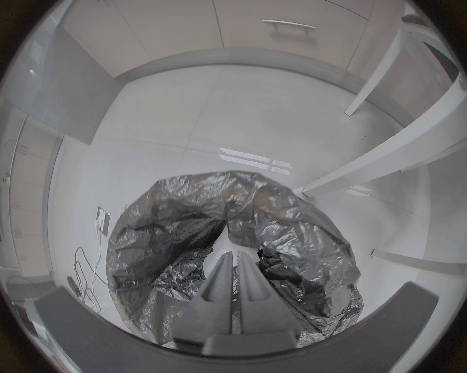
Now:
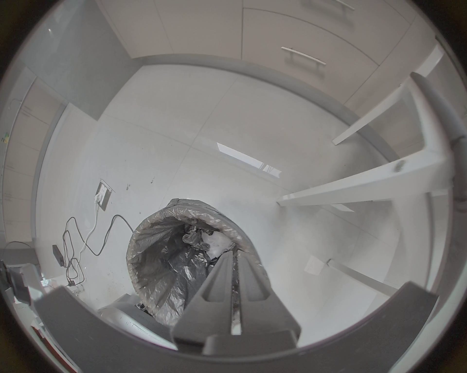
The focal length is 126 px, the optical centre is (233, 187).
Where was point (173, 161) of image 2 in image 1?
[168, 169]
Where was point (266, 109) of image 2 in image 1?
[263, 91]
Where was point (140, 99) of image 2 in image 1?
[128, 114]
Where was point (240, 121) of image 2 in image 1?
[237, 108]
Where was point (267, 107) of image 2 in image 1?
[264, 89]
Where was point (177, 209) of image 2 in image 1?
moved
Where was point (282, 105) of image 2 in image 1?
[280, 85]
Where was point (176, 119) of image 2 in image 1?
[166, 123]
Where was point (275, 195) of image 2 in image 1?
[299, 185]
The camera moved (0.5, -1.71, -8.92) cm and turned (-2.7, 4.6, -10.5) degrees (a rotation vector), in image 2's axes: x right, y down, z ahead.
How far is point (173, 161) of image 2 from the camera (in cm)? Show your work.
Match in image 1: (168, 169)
Lens distortion: too large to triangulate
Depth by eye ≈ 44.2 cm
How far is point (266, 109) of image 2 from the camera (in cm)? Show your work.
Match in image 1: (263, 91)
Lens distortion: too large to triangulate
Depth by eye ≈ 46.4 cm
